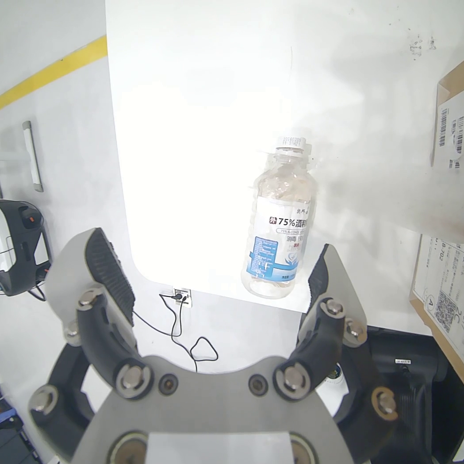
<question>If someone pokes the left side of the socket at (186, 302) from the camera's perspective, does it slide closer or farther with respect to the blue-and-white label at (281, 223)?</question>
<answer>closer</answer>
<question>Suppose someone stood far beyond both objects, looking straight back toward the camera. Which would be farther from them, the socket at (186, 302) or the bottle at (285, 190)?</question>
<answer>the bottle</answer>
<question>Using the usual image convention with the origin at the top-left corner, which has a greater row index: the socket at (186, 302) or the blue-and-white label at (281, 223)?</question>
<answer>the socket</answer>
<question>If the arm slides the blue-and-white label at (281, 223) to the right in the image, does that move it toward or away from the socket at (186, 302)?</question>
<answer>away from</answer>
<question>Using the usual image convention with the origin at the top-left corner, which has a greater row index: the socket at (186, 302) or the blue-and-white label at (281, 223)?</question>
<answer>the socket</answer>
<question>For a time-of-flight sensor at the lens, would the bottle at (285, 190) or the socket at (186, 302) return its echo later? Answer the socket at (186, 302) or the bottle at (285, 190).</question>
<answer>the socket</answer>
